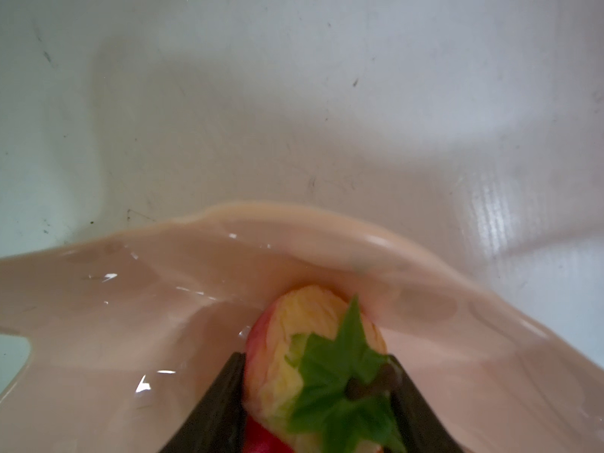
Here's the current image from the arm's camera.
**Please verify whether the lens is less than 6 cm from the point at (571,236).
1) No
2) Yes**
1

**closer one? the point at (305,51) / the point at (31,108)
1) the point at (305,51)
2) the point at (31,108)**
1

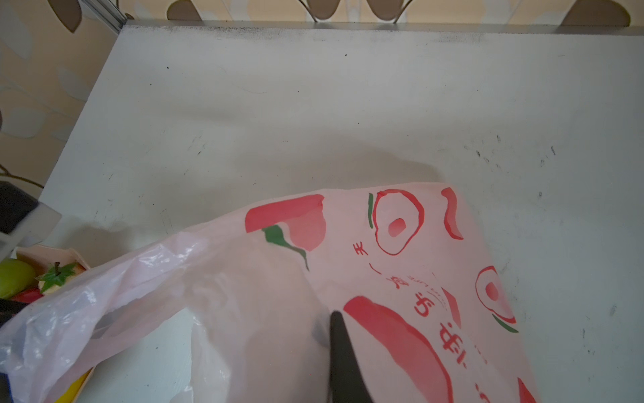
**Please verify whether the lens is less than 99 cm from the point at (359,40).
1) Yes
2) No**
1

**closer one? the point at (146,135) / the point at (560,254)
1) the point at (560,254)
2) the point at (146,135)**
1

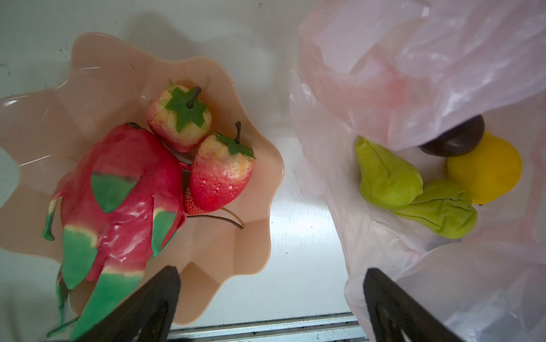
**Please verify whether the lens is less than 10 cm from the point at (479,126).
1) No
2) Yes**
1

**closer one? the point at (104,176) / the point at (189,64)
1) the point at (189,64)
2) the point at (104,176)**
2

